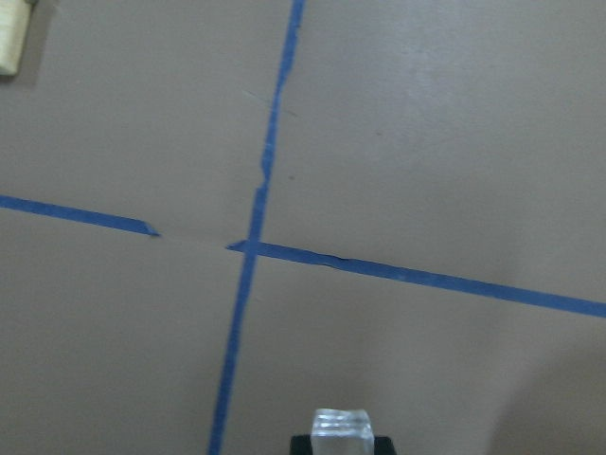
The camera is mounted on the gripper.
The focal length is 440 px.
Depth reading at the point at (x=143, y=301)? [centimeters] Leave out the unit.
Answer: 33.4
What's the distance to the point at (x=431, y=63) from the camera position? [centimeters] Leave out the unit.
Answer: 33.1
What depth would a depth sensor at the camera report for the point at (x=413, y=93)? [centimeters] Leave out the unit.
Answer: 33.0
